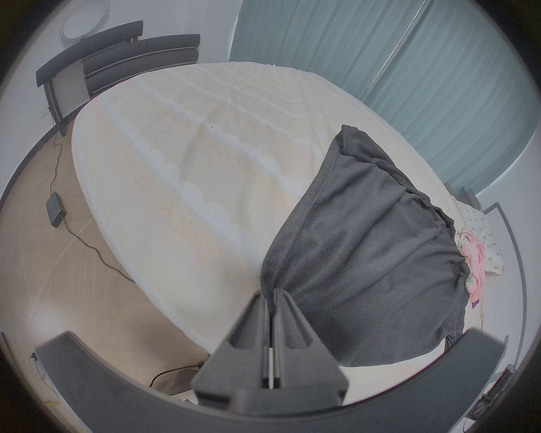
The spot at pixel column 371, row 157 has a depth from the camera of 20.8 cm.
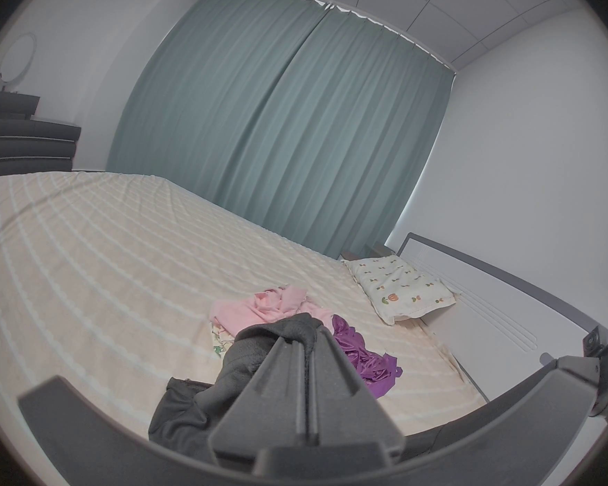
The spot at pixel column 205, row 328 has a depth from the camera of 32.7 cm.
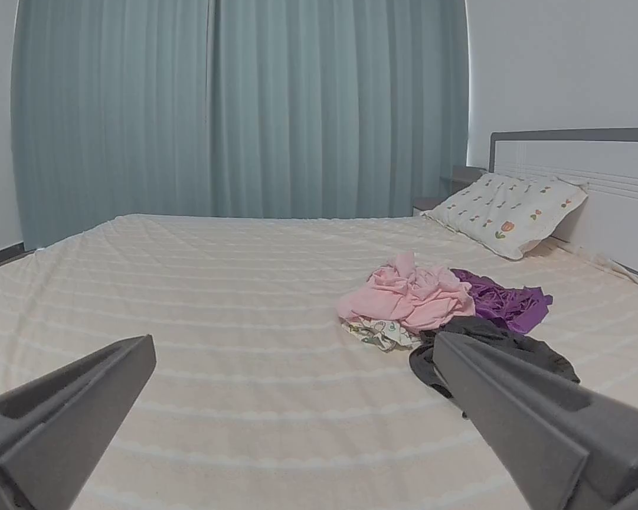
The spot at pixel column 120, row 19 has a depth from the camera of 135.9 cm.
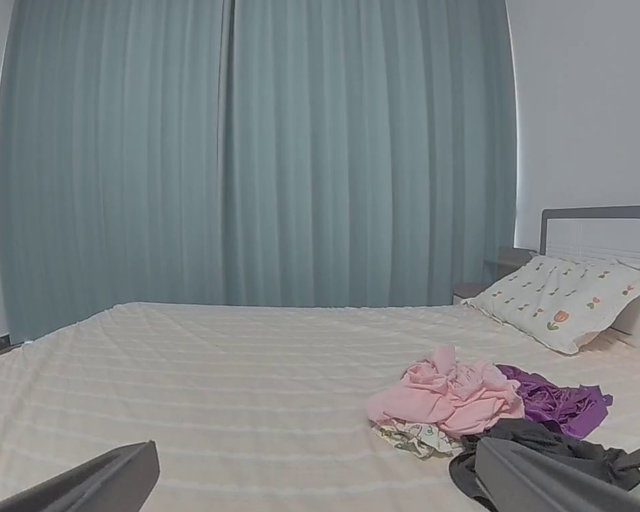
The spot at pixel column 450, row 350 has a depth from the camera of 64.3 cm.
